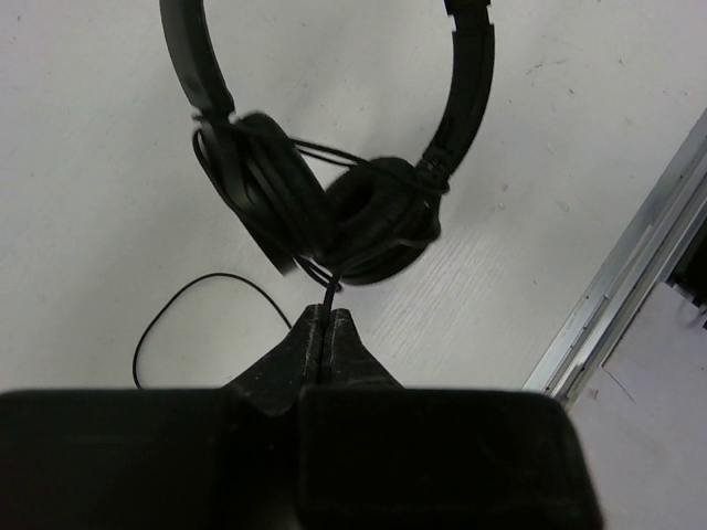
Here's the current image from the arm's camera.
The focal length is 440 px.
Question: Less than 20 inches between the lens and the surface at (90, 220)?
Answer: Yes.

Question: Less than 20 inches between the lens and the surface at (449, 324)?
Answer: Yes.

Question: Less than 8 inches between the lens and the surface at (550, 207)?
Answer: No.

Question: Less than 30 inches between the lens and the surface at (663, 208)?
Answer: Yes.

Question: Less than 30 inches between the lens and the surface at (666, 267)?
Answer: Yes.

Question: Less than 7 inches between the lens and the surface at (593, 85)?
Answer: No.

